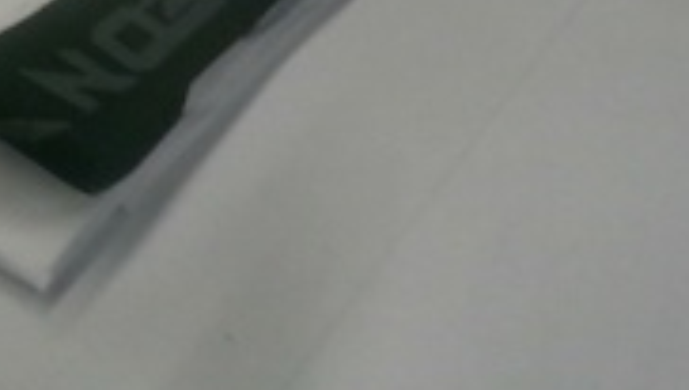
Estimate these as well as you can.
Question: How far from the camera would you say the waistband located at <191, 17> is in inches? Just the number.
Answer: 7.1

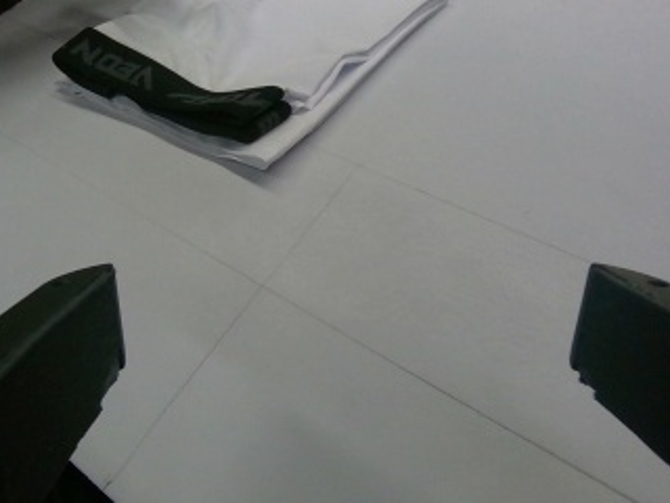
Question: How far from the camera would you say pixel <660, 84> is in inches? Just the number.
Answer: 11.5

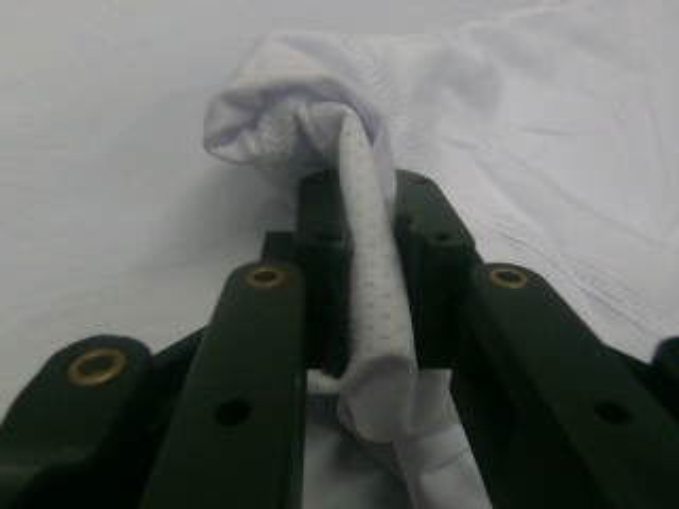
Question: How far from the camera would you say the white perforated fabric located at <370, 264> is in inches? Just the number.
Answer: 3.2

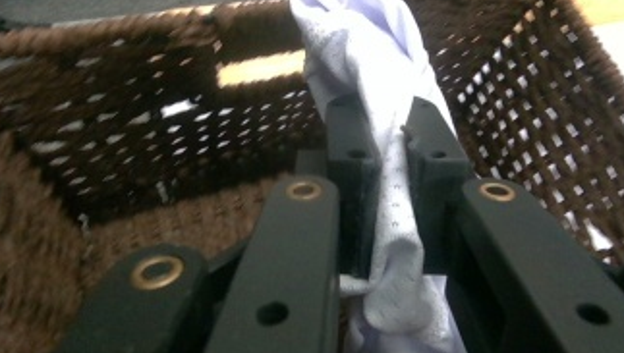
Question: How far from the camera would you say pixel <109, 190> is in inches? Just the number.
Answer: 8.9

